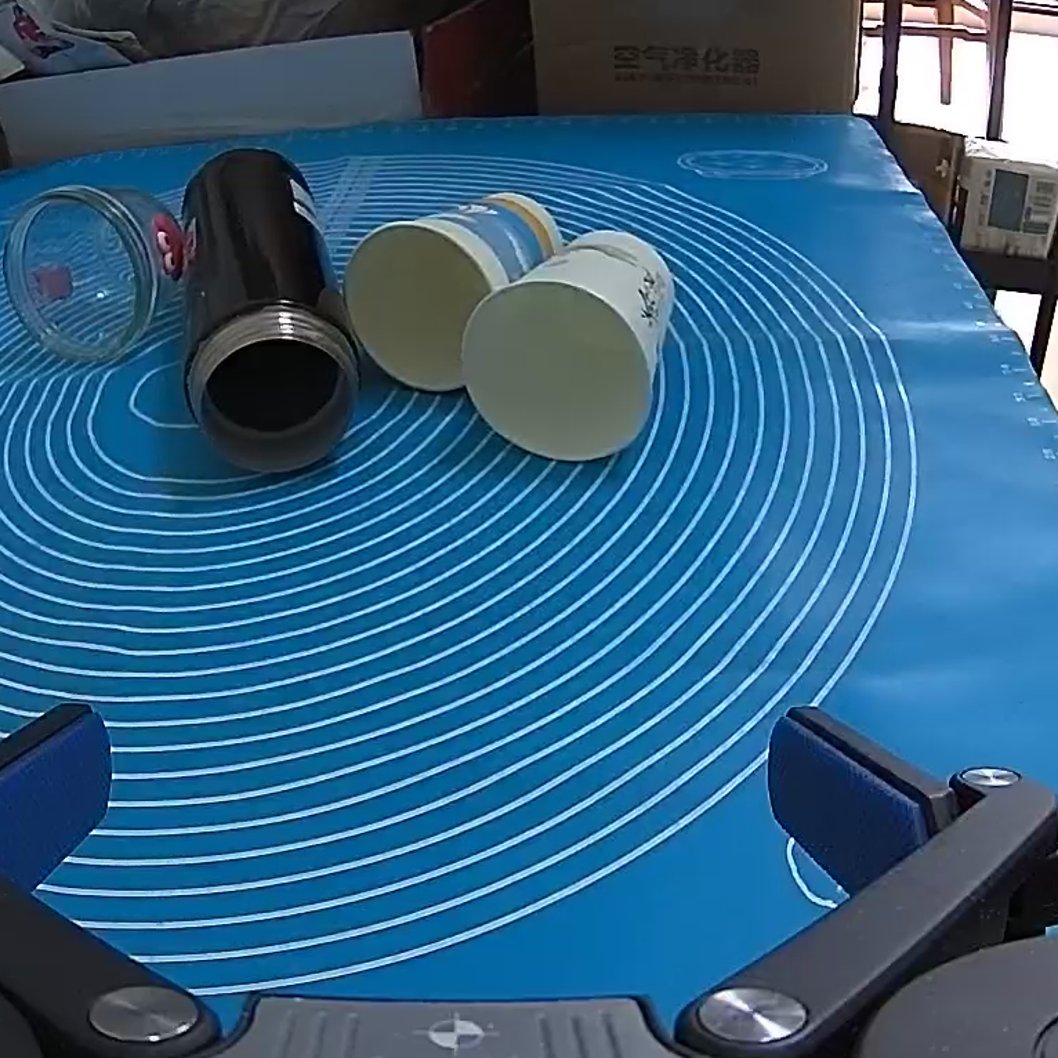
> With the white paper cup near x=564, y=351 as the goal, is the required motion of the black thermos cup near x=271, y=363 to the left or to the right in the image?
right
> At a 11cm opening, is the white paper cup near x=564, y=351 too wide for the gripper fingers? True or false?
false
